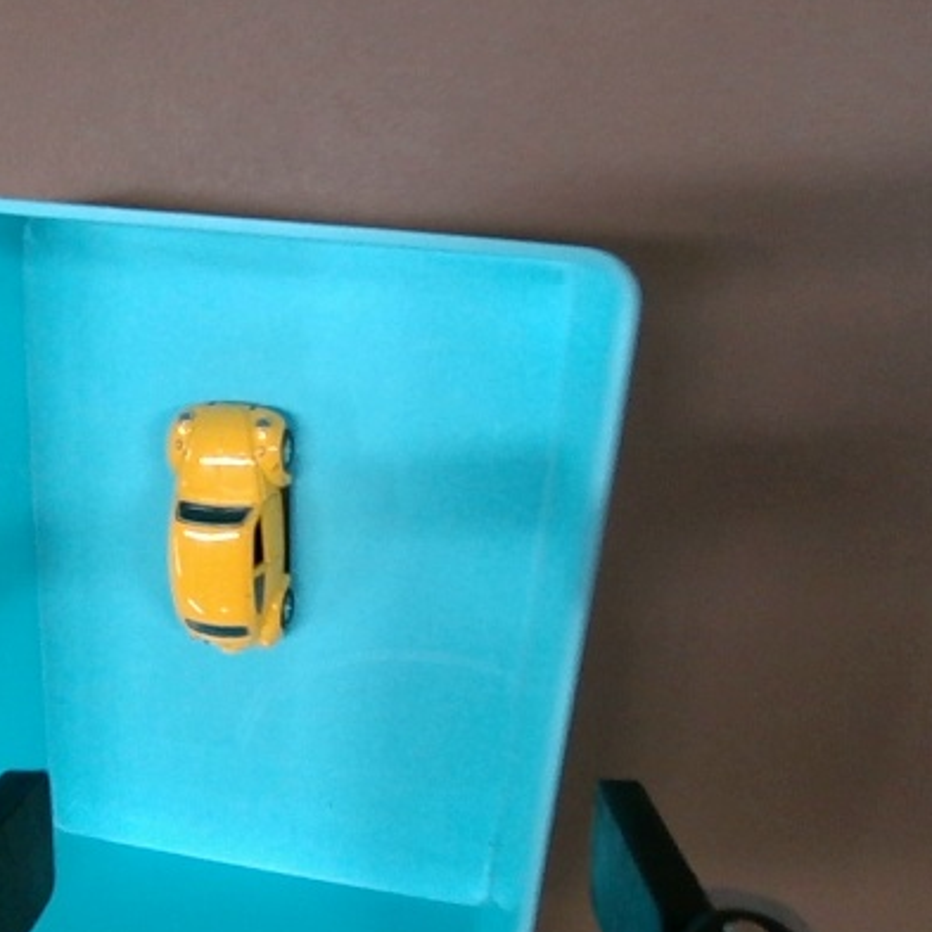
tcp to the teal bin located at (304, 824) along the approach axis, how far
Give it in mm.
Around 267 mm to go.
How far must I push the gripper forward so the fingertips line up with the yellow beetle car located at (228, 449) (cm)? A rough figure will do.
Around 21 cm to go.
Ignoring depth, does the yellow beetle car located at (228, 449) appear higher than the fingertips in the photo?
Yes.
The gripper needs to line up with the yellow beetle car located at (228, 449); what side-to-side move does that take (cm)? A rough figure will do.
That's 5 cm left.
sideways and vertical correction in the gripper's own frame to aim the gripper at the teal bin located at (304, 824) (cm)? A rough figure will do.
The sideways and vertical offset from the gripper's axis to the teal bin located at (304, 824) is 3 cm left and 13 cm down.
